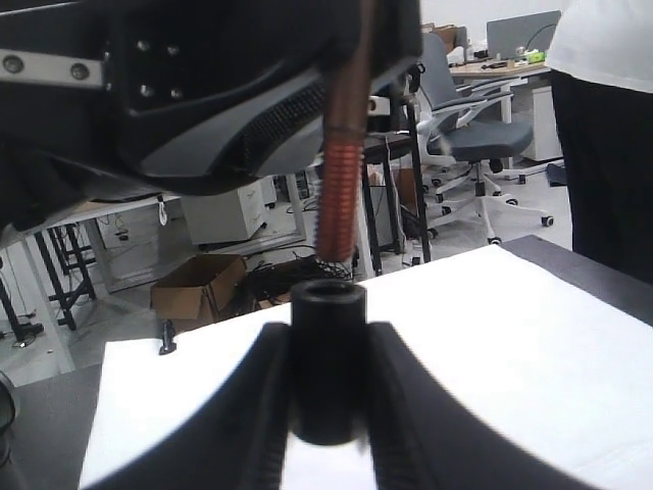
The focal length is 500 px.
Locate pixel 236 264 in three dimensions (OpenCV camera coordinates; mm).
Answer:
(-408, 190, 2223)

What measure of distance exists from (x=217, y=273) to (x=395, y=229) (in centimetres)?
91.6

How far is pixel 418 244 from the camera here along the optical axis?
2.608 metres

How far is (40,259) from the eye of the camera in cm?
259.6

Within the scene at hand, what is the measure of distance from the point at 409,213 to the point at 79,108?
2.542 m

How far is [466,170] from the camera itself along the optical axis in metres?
3.130

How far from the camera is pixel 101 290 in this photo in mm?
2830

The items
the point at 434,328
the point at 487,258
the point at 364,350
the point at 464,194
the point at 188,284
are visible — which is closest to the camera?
the point at 364,350

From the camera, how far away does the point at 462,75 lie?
11.701ft

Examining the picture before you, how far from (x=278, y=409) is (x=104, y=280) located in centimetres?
310.4

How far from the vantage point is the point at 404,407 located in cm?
8.2

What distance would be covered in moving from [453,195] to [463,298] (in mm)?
2611

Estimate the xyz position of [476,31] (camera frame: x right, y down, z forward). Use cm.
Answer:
(134.3, -172.2, 453.9)

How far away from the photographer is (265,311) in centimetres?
72.3

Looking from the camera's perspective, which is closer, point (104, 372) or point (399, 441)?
point (399, 441)

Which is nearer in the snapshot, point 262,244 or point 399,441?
point 399,441

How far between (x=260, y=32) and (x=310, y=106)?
2.1 centimetres

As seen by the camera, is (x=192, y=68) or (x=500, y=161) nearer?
(x=192, y=68)

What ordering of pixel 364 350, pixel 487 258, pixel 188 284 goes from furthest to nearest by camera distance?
1. pixel 188 284
2. pixel 487 258
3. pixel 364 350

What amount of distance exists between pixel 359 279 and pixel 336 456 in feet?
6.244

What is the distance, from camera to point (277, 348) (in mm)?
101

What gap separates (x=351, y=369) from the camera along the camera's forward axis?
0.352 ft

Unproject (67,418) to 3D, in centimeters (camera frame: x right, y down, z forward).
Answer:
(-29.2, 22.0, 56.7)
